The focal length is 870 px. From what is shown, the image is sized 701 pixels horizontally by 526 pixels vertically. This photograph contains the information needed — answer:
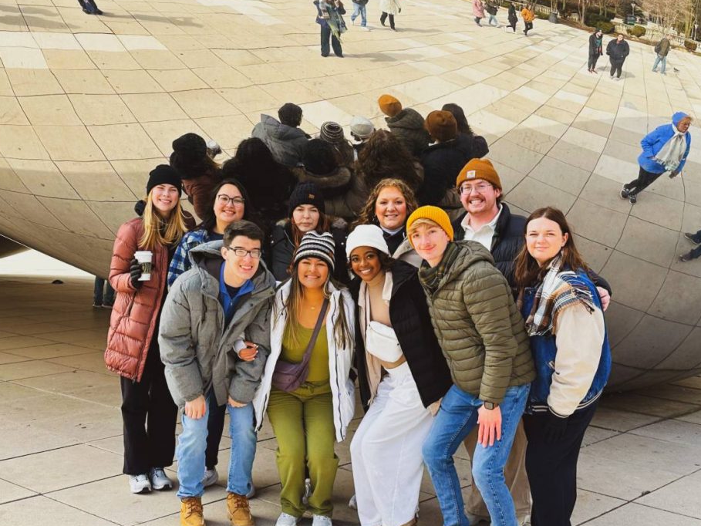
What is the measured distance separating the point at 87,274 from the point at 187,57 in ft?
33.2

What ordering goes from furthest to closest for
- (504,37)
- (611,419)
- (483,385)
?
(611,419), (504,37), (483,385)

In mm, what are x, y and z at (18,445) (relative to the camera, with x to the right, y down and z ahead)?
(-1823, 1000, 4779)

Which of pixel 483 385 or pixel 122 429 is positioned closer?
pixel 483 385

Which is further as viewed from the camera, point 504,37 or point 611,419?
point 611,419

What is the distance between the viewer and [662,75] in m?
4.94

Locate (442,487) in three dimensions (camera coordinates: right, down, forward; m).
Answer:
(0.38, 0.93, 3.62)

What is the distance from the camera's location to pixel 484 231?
3975 mm

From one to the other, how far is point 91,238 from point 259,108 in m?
1.64

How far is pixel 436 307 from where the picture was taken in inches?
137

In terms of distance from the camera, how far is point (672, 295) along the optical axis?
514 centimetres

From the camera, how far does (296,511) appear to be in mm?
3869

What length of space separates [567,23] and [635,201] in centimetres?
108

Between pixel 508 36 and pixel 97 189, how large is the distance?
2.52 metres

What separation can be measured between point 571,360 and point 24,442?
3146mm

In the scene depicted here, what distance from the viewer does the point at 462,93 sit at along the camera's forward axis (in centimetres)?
471

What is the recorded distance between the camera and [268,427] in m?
5.45

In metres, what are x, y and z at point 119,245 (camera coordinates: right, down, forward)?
(-1.10, -0.08, 4.15)

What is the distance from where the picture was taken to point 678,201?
15.8 feet

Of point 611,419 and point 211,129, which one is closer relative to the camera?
point 211,129

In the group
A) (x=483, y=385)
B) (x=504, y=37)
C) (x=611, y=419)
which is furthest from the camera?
(x=611, y=419)

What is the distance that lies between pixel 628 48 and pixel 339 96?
66.3 inches

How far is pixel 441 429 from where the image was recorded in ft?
11.8
